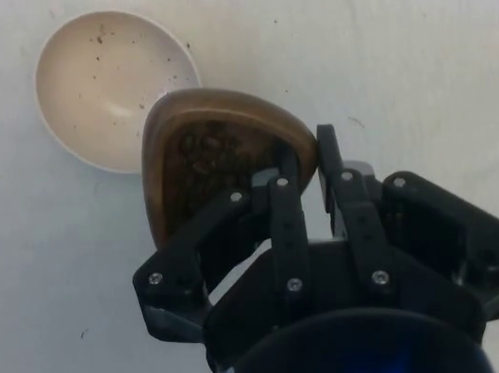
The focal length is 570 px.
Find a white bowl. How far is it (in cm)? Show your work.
Position in the image: (109, 63)
Edges: (65, 147), (152, 23)
Apparent span = √((152 - 65)² + (147 - 23)²) = 151 px
Real span ≈ 11.1 cm
Depth = focal length × real span / apparent span = 570 × 11.1 / 151 = 41.9 cm
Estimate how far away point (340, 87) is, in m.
0.45
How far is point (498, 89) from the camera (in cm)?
45.0
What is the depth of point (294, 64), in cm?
44.5
